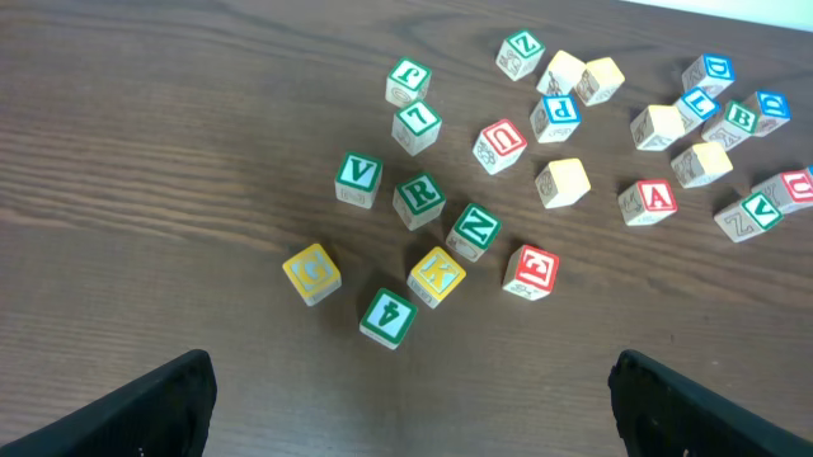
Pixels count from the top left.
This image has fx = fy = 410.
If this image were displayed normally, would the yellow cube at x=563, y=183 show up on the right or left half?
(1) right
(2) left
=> 1
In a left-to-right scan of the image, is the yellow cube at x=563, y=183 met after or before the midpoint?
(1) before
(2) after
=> 2
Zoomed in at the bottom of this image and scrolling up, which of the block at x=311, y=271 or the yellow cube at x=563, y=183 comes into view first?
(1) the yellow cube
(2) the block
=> 2
